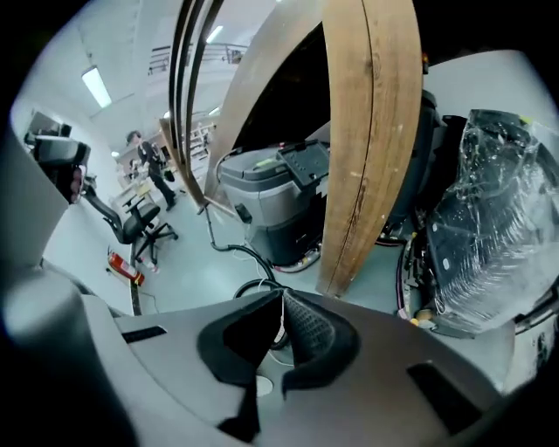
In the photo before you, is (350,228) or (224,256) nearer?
(350,228)

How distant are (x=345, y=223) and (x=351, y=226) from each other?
1.9 cm

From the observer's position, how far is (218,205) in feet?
5.200

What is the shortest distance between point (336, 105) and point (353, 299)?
36.98 inches

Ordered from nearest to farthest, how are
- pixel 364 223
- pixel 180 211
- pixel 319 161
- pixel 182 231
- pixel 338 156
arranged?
pixel 338 156 < pixel 364 223 < pixel 319 161 < pixel 182 231 < pixel 180 211

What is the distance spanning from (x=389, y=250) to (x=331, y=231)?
0.884m

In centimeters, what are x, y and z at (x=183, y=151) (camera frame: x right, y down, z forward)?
(-112.5, -82.9, 119.9)

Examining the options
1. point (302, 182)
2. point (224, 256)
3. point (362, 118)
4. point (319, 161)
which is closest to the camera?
point (362, 118)

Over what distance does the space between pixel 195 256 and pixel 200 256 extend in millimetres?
68

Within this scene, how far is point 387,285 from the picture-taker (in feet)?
2.307

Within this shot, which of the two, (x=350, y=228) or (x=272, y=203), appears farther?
(x=272, y=203)

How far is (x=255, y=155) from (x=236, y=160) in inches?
4.29

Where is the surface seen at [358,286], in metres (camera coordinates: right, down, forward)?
(0.508, 0.420, 0.753)

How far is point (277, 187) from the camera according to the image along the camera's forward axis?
482 millimetres

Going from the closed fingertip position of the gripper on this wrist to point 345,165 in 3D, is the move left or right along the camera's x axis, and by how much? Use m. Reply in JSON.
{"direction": "right", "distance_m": 0.141}

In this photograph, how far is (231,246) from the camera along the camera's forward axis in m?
1.119

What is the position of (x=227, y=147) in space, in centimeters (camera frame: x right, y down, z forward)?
(-34.8, -48.5, 74.3)

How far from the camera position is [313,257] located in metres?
0.914

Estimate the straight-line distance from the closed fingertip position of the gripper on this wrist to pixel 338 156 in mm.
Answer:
270

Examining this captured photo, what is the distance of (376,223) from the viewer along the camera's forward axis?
27.5 centimetres

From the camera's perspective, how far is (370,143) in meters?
0.190

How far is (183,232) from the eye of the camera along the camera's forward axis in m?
1.413

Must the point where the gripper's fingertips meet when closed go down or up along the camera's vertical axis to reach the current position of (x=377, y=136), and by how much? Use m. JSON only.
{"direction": "up", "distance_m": 0.204}

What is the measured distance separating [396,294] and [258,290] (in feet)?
3.061

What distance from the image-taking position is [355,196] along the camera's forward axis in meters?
0.275

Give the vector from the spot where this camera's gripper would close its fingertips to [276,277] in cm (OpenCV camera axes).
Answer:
(-3.1, 33.0, 79.3)

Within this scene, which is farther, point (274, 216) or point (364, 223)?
point (274, 216)
